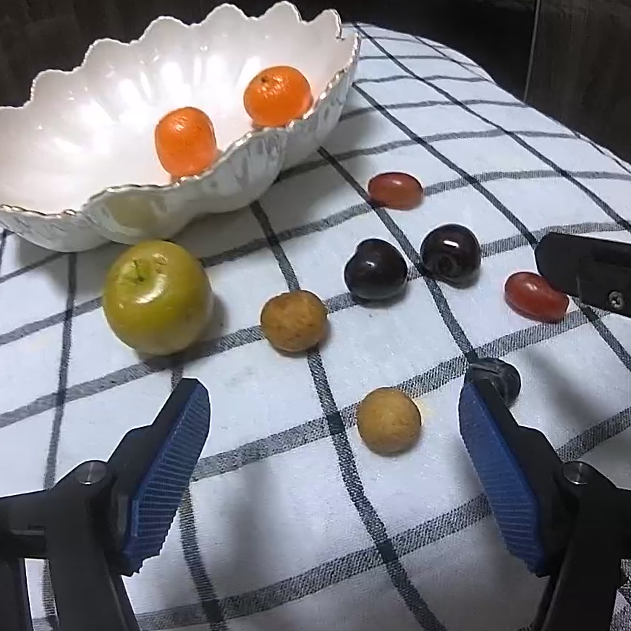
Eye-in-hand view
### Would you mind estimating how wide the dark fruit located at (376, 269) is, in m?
About 0.027 metres.

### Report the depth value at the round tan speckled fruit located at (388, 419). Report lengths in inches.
That's 5.6 inches.

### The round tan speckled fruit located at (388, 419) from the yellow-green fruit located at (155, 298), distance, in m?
Estimated: 0.098 metres.

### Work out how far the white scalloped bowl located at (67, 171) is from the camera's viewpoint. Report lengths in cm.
29.1 centimetres.

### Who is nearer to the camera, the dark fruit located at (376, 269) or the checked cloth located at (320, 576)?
The closer one is the checked cloth.

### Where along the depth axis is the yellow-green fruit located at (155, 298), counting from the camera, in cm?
I'd estimate 16.2 centimetres.

